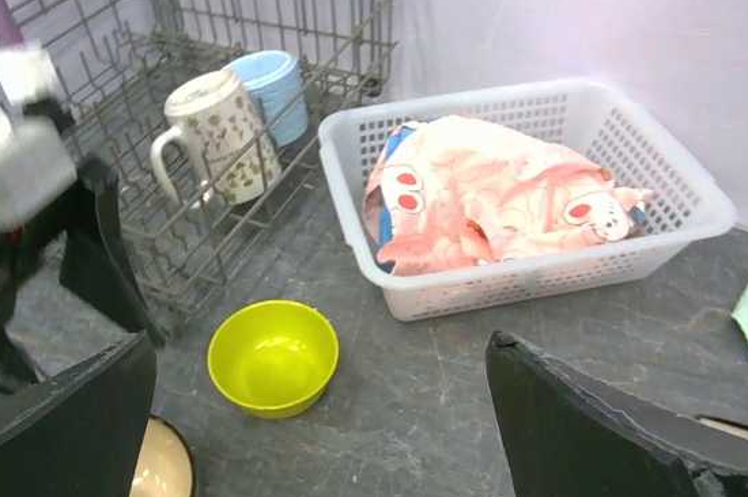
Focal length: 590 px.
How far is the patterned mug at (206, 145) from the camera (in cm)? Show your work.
Physical size ≈ 13.1 cm
Edges: (178, 89), (236, 204)
Size in the image = √((236 - 178)² + (204 - 89)²) = 129 px
Distance from the camera = focal length × physical size / size in the image = 590 × 13.1 / 129 = 59.9 cm
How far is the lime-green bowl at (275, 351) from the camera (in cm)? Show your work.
Physical size ≈ 10.7 cm
Edges: (240, 405), (306, 306)
Size in the image = √((306 - 240)² + (405 - 306)²) = 119 px
Distance from the camera = focal length × physical size / size in the image = 590 × 10.7 / 119 = 53.1 cm
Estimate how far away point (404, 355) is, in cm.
56.0
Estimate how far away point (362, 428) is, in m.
0.512
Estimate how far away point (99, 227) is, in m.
0.312
